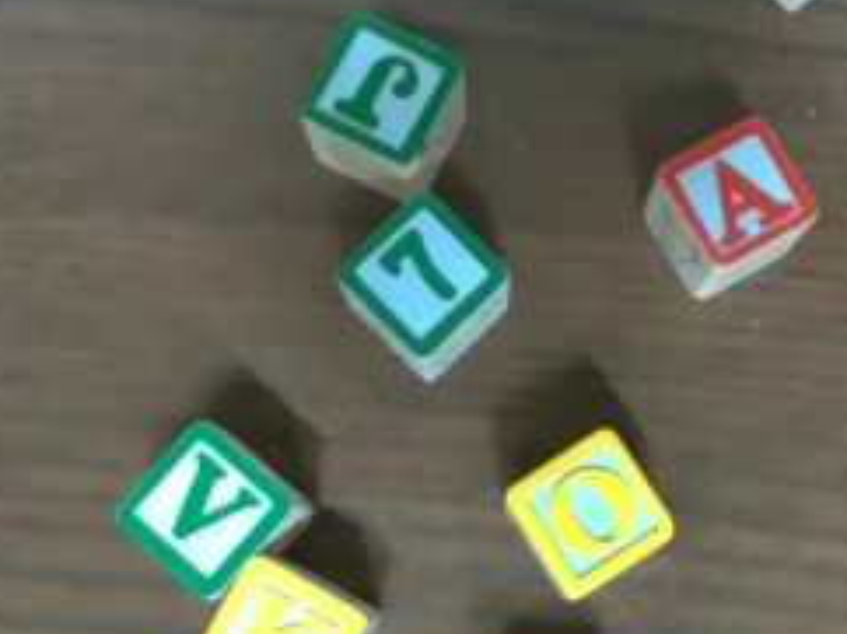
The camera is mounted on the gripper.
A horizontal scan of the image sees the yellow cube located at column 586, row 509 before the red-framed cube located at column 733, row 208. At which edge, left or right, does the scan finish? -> right
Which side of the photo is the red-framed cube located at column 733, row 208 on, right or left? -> right
